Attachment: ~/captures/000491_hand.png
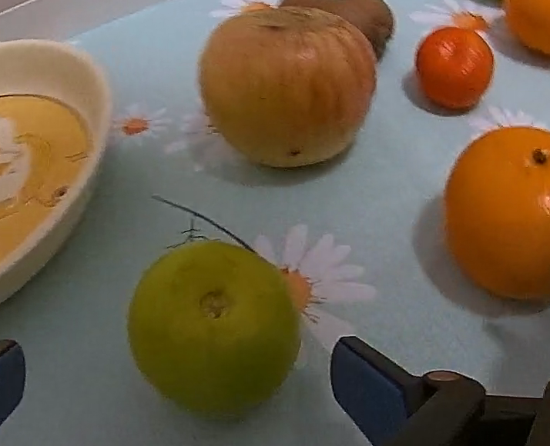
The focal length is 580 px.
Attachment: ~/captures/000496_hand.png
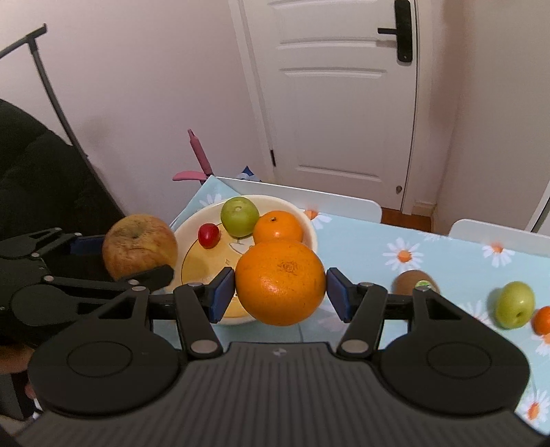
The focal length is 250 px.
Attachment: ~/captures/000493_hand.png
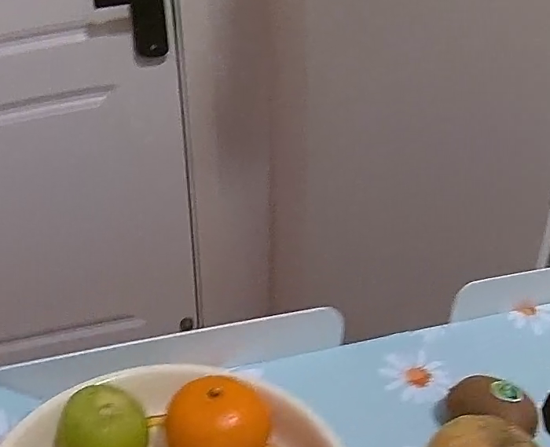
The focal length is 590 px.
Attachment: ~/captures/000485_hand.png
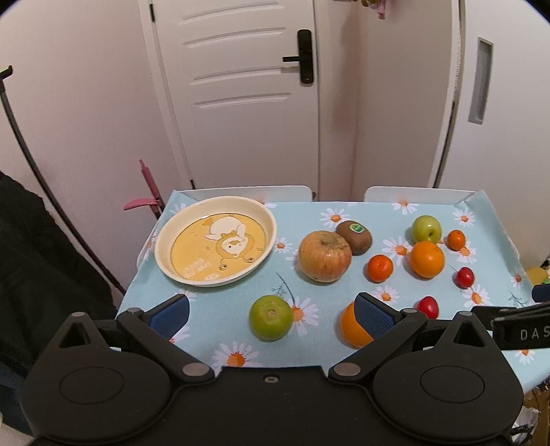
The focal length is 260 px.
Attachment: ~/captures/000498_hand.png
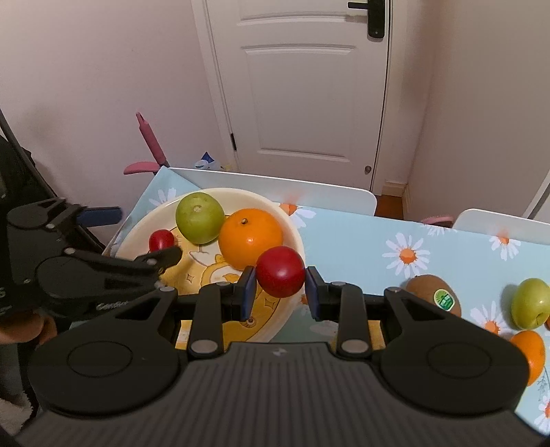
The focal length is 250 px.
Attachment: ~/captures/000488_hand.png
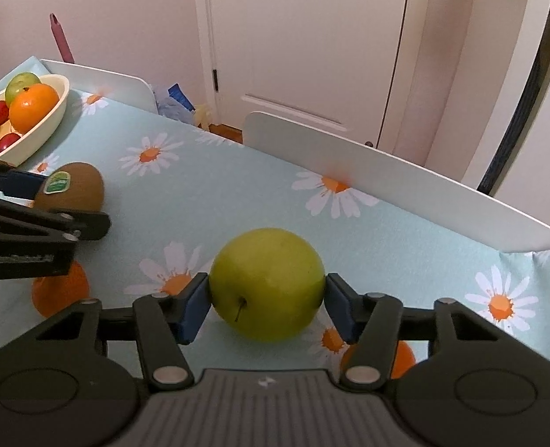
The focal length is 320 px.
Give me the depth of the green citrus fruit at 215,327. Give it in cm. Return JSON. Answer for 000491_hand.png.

{"result_cm": 15.4}

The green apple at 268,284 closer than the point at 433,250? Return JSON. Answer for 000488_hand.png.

{"result": true}

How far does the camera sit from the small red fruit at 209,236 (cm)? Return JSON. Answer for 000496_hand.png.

{"result_cm": 34.6}

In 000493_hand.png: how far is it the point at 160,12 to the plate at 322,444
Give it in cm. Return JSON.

{"result_cm": 99.9}

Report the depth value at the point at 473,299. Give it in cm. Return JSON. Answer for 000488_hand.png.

{"result_cm": 17.6}

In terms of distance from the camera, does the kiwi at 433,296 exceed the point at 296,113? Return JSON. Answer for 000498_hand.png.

{"result": false}

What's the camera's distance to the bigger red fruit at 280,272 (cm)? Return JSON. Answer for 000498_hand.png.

{"result_cm": 13.3}

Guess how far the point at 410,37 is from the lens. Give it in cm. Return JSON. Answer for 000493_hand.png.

{"result_cm": 76.4}

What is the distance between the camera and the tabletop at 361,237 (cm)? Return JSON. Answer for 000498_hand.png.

{"result_cm": 27.1}

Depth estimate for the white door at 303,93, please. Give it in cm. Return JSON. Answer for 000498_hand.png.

{"result_cm": 106.9}

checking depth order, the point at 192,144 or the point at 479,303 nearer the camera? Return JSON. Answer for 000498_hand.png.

{"result": "point at 479,303"}

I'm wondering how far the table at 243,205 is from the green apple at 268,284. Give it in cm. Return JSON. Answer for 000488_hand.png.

{"result_cm": 11.1}

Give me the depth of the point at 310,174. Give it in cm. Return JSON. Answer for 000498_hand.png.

{"result_cm": 141.8}

